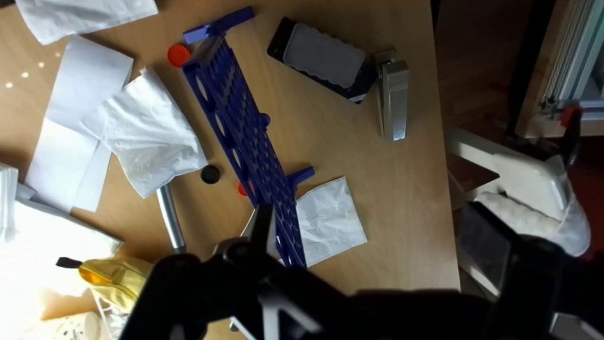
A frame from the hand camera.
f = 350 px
| the stapler_width (cm) | 4.5 |
| the stapler distance from lens (cm) | 50.1 |
| length estimate for the stapler (cm) | 13.7 |
